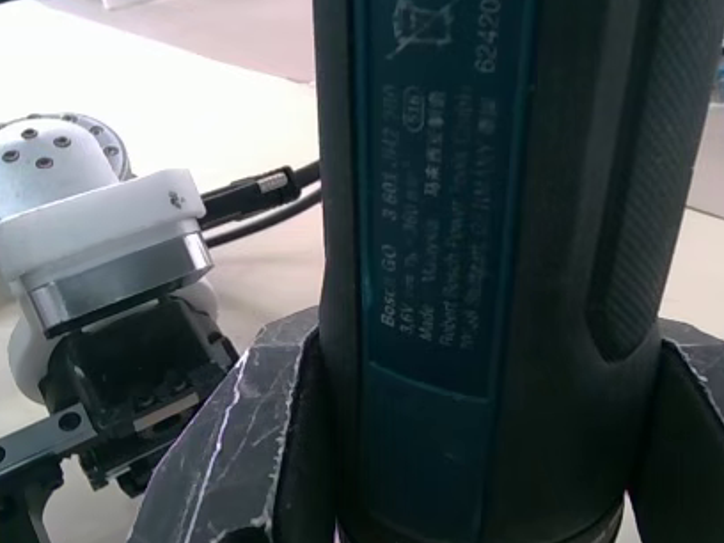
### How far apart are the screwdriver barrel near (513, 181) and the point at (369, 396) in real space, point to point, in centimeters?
2.8 centimeters

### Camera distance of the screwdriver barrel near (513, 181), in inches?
2.2 inches

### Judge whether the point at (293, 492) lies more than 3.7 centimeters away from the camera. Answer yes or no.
yes

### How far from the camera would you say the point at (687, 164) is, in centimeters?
5.9 centimeters

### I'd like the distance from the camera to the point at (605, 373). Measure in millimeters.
65 millimeters

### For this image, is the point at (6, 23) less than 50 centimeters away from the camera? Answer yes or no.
no

